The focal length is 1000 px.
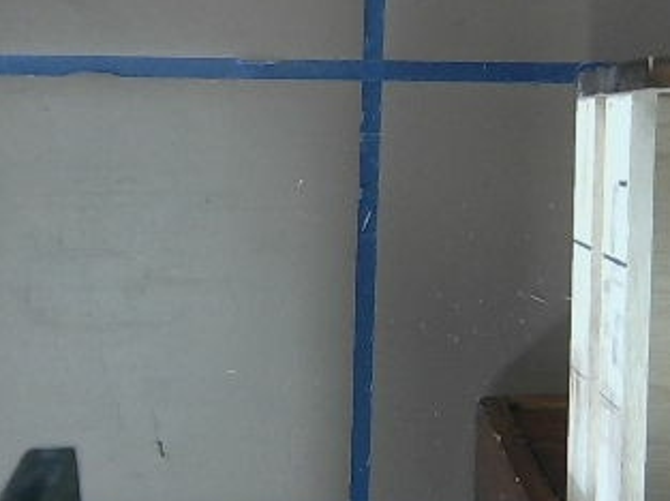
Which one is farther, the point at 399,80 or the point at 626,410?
the point at 399,80

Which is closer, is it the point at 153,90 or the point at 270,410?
the point at 153,90

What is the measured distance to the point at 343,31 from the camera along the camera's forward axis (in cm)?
47.0

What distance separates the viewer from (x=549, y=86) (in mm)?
480

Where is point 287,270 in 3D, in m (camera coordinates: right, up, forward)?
(-0.023, -0.010, 0.494)

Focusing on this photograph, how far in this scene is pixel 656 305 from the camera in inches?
14.96

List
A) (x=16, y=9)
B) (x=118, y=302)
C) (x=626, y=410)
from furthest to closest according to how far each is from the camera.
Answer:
1. (x=118, y=302)
2. (x=16, y=9)
3. (x=626, y=410)

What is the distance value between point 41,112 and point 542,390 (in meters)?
0.283

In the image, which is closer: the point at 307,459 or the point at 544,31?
the point at 544,31

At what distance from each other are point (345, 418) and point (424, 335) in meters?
0.059

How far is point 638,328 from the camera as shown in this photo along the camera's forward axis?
33.2 cm

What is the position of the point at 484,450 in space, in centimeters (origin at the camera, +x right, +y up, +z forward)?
(7.2, -9.7, 49.2)

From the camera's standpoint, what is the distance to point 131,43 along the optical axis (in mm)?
467

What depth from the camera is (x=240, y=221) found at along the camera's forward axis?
0.488m

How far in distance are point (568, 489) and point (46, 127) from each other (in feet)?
0.938

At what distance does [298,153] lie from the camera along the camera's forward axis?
0.482m

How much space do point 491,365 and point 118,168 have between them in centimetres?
20.9

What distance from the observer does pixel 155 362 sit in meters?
0.502

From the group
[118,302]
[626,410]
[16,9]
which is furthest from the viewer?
[118,302]

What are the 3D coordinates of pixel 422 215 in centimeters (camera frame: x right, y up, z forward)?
(4.3, 1.7, 49.1)

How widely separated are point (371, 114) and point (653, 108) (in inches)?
7.24

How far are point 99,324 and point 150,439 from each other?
6.5 cm

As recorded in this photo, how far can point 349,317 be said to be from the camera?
50.0 centimetres
